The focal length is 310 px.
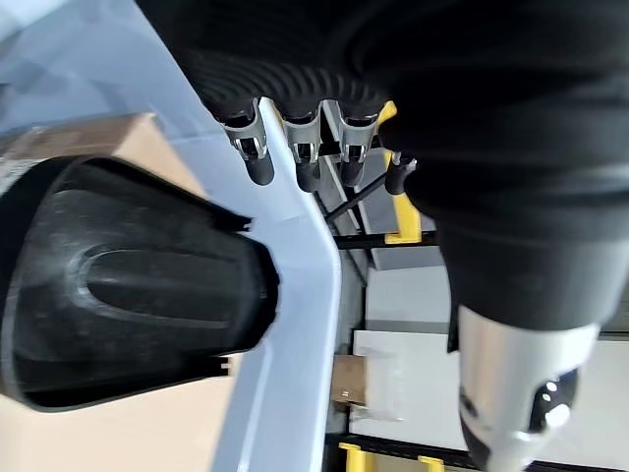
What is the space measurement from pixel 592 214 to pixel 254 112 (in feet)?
0.38

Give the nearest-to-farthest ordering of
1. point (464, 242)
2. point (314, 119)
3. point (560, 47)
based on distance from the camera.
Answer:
point (560, 47), point (464, 242), point (314, 119)

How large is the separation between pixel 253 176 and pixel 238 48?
107 mm

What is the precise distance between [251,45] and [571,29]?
0.06 m

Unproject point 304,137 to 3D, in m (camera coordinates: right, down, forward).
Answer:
(-0.009, -0.059, 0.155)

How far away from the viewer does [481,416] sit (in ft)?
0.24

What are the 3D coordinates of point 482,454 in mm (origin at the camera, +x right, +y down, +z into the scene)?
(42, 52, 80)

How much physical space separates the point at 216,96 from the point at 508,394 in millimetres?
110

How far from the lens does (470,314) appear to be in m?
0.07

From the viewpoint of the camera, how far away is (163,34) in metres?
0.07

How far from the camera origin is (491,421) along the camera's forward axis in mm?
73

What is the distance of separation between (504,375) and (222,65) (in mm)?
97

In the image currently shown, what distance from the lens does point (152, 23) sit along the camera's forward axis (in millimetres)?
71

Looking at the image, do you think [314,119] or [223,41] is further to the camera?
[314,119]

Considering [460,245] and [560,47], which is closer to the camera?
[560,47]

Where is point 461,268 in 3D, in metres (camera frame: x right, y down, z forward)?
(0.030, 0.003, 0.065)

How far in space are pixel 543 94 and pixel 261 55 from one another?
57 mm

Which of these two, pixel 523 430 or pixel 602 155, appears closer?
pixel 602 155

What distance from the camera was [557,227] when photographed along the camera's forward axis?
0.05 m

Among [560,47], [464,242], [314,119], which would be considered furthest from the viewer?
[314,119]

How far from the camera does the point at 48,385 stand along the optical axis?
0.461ft

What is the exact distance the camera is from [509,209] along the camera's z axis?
0.05m

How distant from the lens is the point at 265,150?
0.16 meters
